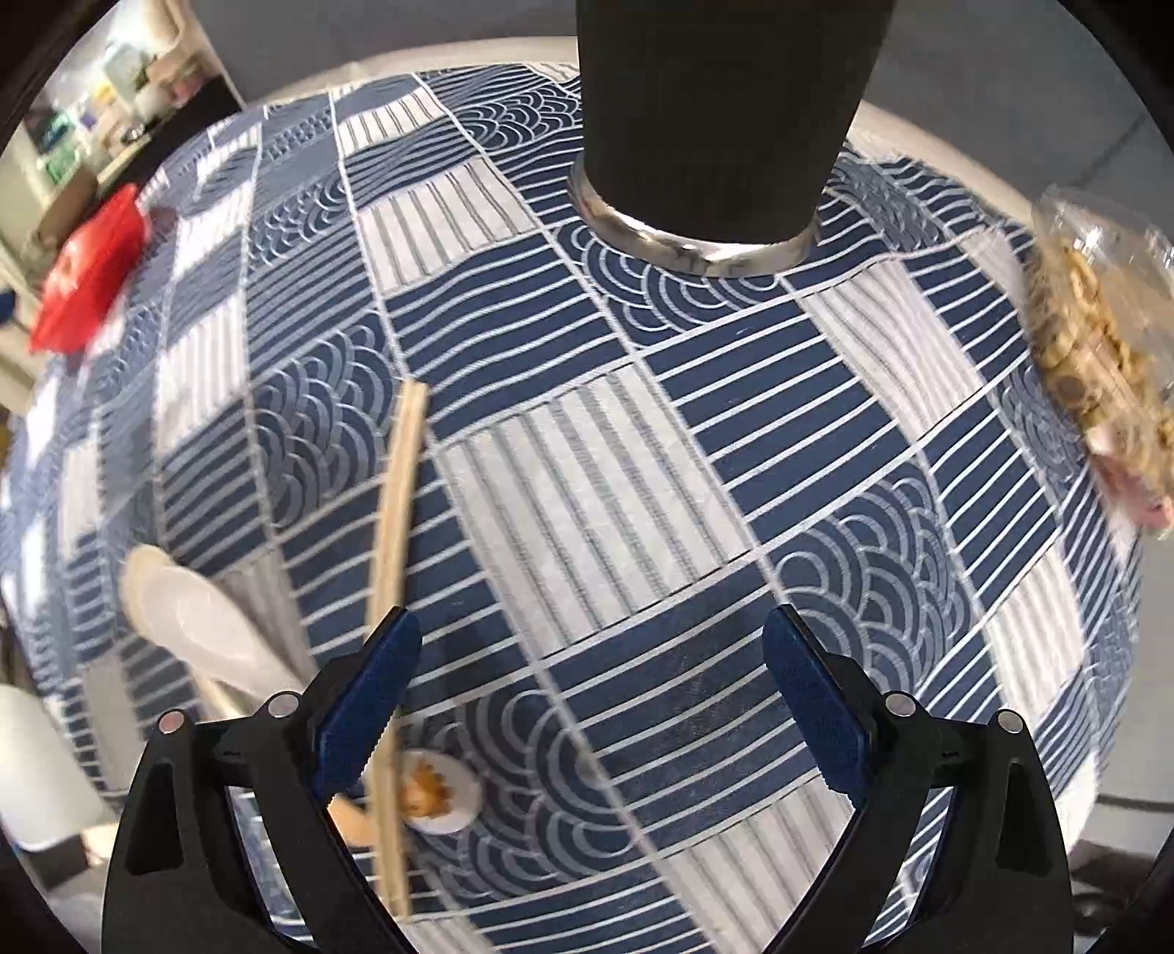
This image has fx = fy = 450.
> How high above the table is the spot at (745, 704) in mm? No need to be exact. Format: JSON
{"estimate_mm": 0}
